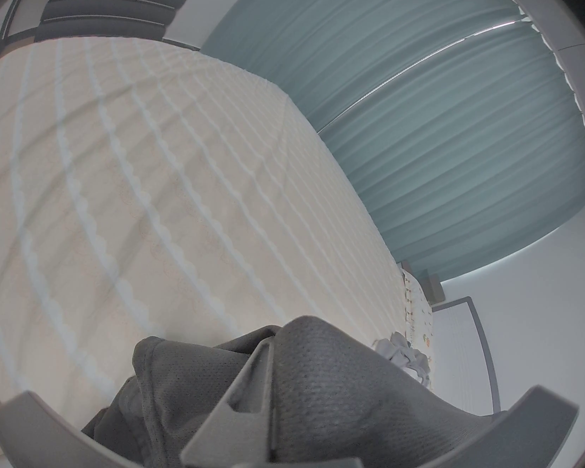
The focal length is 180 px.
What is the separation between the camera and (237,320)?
0.225m

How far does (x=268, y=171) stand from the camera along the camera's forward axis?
0.449 m

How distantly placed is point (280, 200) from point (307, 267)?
0.555 feet

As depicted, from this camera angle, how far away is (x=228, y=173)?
13.19 inches

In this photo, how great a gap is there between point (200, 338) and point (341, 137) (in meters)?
1.547

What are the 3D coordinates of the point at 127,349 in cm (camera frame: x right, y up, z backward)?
(-16.1, -11.1, -11.7)

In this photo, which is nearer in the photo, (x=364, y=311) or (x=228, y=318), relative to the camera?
(x=228, y=318)

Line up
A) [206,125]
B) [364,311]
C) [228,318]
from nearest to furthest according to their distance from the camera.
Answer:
[228,318] < [206,125] < [364,311]

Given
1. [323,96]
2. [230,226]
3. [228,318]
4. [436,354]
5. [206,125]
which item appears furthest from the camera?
[323,96]

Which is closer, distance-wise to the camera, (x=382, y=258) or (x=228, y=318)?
(x=228, y=318)

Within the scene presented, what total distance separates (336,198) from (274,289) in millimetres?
575

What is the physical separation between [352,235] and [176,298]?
0.653m

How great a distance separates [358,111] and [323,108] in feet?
0.895

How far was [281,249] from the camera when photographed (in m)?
0.358

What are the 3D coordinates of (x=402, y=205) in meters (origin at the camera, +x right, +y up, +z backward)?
(0.892, 0.242, -1.369)

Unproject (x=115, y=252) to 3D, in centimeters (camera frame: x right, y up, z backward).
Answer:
(-19.1, -1.7, -14.7)

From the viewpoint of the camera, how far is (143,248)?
0.570 ft

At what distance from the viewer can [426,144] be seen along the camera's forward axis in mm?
1106

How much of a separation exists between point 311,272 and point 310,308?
0.082 meters

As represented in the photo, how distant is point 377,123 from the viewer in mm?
1196

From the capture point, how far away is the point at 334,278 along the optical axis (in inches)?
18.45

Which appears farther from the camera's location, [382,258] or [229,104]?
[382,258]

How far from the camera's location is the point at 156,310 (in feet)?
0.516
